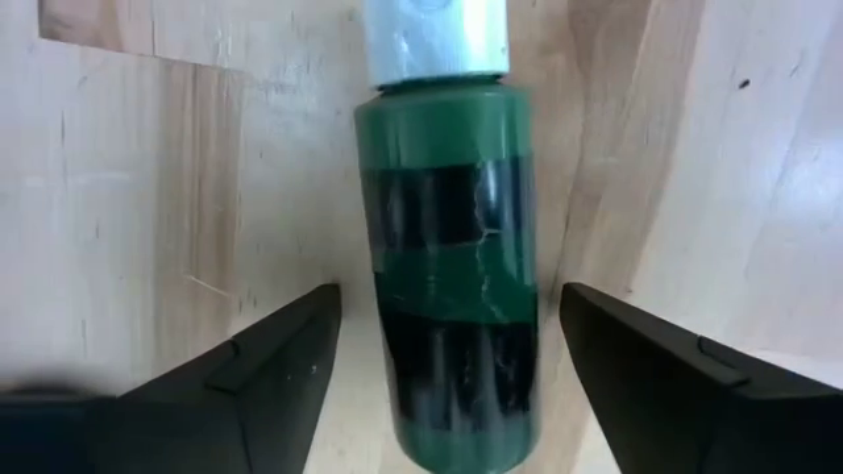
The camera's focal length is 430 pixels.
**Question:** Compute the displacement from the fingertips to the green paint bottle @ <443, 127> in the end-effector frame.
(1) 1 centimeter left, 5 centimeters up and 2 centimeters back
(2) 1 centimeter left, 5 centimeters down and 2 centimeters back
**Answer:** (1) 1 centimeter left, 5 centimeters up and 2 centimeters back

